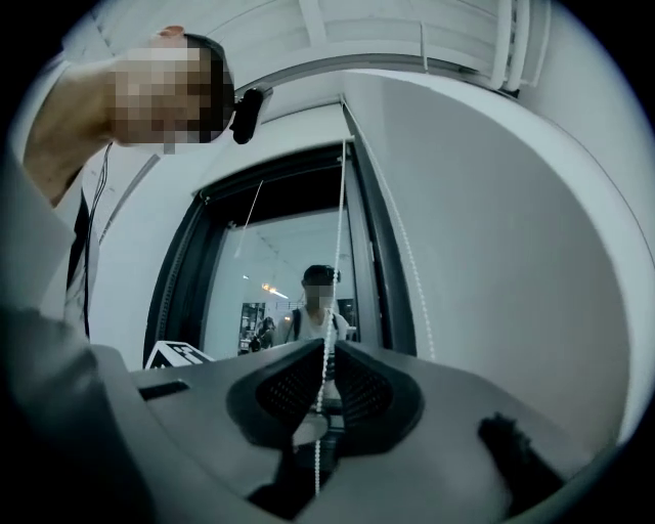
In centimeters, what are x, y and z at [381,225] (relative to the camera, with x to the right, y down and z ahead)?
(10.6, -7.1, 29.8)

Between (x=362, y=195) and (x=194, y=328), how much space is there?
2.501 ft

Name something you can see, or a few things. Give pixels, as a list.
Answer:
- beads (339,236)

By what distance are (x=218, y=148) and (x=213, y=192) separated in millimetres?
415

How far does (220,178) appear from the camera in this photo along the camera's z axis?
53.4 cm

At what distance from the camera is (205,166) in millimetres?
607

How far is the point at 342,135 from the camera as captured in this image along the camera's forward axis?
48.8 cm

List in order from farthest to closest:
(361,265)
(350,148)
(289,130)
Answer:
1. (289,130)
2. (350,148)
3. (361,265)

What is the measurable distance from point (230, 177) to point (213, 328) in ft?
2.06

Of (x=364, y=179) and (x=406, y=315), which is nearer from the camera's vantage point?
(x=406, y=315)

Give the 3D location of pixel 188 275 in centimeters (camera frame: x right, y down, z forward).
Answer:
(-55.5, 5.9, 48.9)

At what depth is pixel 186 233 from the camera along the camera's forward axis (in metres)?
0.51

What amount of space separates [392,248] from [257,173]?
1.826 feet

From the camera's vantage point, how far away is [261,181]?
51.8cm

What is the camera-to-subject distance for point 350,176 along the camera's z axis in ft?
1.41

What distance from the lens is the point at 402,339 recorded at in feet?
0.67

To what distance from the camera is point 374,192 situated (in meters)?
0.34

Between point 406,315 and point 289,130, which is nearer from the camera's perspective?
point 406,315
